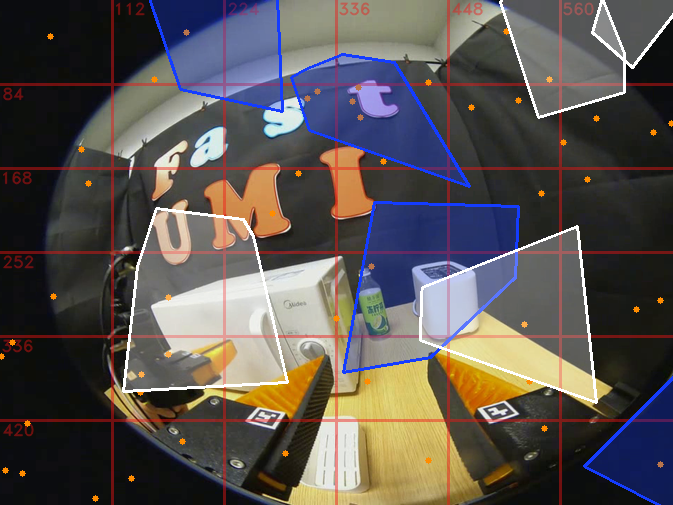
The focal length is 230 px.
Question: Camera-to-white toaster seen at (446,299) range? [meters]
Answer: That's 0.409m.

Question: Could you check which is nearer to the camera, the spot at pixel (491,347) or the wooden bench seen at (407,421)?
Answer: the wooden bench seen at (407,421)

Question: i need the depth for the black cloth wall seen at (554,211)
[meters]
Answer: About 0.447m from the camera.

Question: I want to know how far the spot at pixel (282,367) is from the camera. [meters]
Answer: That's 0.307m.

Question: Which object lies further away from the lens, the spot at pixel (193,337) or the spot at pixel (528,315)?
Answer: The spot at pixel (528,315) is deeper.

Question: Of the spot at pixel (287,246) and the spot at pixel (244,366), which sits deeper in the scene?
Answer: The spot at pixel (287,246) is more distant.

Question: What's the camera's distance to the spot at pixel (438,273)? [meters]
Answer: I'd say 0.483m.

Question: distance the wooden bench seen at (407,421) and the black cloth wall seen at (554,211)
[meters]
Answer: About 0.761m apart.

